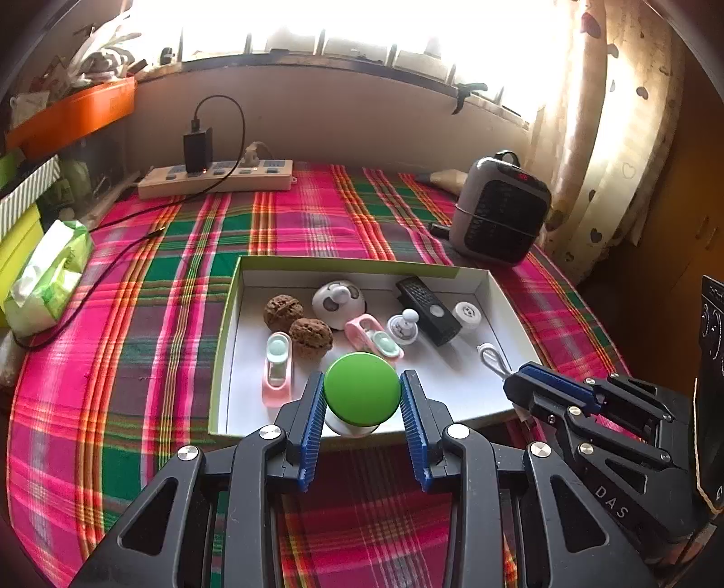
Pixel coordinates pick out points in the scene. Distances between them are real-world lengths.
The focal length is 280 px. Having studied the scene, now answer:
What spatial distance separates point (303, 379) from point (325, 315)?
52 mm

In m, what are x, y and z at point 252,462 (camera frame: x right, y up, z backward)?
(-0.030, -0.042, -0.063)

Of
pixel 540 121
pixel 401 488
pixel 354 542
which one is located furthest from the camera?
pixel 540 121

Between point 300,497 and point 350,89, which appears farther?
point 350,89

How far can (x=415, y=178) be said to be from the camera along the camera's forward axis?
52.0cm

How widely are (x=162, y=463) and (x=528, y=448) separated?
19.4cm

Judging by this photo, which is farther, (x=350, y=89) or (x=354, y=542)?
(x=350, y=89)

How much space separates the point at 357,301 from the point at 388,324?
1.20 inches

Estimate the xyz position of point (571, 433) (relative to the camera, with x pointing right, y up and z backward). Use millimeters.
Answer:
(97, -58, -92)

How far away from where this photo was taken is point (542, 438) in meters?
0.18

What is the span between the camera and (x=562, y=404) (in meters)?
0.11

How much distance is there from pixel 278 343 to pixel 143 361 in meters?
0.12

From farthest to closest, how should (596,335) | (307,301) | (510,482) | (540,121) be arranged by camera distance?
(540,121) → (596,335) → (307,301) → (510,482)

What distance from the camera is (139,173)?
1.245 ft

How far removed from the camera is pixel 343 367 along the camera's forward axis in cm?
11.4

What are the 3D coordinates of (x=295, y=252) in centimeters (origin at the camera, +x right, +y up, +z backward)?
(-6.8, 5.7, -28.0)

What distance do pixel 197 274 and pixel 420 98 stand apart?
52.4 cm

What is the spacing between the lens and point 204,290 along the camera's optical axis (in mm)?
222

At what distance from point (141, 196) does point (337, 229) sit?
32.3 cm

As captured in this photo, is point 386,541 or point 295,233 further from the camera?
point 295,233

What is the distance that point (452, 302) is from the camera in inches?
10.76

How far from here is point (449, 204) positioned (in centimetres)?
46.8

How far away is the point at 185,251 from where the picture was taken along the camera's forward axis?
251mm
